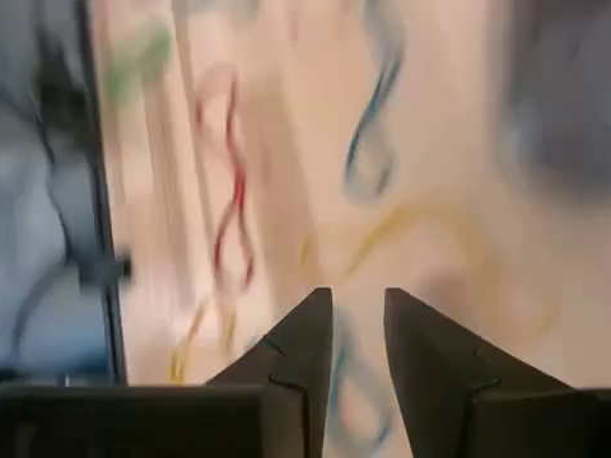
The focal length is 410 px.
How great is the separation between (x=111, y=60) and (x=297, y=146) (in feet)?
0.685

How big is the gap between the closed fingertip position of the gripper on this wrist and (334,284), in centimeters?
12.7

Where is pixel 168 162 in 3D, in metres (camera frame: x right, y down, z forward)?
(-0.101, -0.049, 0.309)

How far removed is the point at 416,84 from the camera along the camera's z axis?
21.9 centimetres

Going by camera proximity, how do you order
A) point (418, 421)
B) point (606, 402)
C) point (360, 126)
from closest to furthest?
point (606, 402) → point (418, 421) → point (360, 126)

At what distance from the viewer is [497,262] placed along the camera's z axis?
7.56 inches

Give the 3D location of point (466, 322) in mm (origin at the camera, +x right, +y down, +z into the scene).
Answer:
(78, 45, 197)

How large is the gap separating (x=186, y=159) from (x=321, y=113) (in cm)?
11.0

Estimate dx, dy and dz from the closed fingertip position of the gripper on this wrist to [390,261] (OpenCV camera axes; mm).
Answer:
(31, -2, 110)

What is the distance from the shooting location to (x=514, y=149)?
0.193 metres

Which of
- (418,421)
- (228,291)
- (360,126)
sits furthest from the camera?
(228,291)

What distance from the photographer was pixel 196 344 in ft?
0.923

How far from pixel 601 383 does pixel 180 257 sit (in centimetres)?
25.2

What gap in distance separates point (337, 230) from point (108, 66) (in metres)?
0.260

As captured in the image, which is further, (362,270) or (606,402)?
(362,270)

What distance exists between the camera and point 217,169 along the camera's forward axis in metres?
0.285

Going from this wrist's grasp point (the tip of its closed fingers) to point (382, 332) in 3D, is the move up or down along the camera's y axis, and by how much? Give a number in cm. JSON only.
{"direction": "down", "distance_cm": 3.6}

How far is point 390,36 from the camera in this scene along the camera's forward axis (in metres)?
0.230

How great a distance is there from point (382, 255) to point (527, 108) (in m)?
0.100

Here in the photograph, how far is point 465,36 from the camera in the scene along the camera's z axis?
20.9cm

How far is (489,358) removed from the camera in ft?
0.219

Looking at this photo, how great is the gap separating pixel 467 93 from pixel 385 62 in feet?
0.166

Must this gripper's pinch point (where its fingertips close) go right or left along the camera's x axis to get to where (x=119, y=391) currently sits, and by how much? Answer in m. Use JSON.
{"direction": "left", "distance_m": 0.030}

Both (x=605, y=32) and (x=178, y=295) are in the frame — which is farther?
(x=178, y=295)

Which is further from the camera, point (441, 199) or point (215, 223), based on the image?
point (215, 223)

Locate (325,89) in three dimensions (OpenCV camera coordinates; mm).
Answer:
(12, -83, 248)

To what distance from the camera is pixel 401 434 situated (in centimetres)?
20.8
